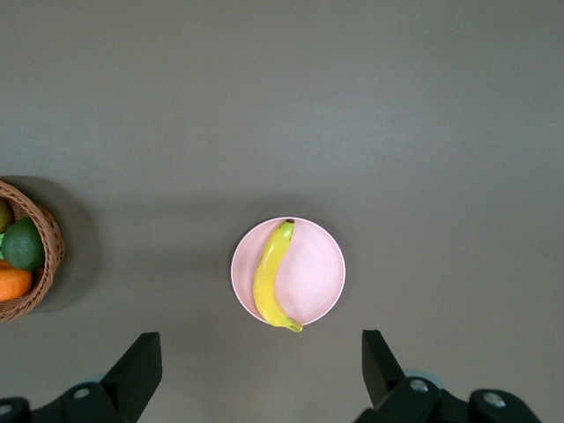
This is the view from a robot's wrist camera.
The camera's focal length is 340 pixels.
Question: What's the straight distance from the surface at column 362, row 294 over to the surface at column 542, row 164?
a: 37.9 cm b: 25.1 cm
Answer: a

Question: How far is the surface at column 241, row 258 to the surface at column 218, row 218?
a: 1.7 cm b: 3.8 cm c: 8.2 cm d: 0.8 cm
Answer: c

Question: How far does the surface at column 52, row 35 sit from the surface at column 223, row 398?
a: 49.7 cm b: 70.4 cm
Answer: b

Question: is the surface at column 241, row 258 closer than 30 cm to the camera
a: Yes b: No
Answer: b

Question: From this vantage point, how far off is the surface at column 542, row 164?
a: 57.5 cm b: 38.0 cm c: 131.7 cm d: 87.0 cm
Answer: a

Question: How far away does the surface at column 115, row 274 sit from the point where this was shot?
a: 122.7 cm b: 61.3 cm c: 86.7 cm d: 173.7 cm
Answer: b

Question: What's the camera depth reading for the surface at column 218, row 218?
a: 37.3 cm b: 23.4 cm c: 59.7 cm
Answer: c

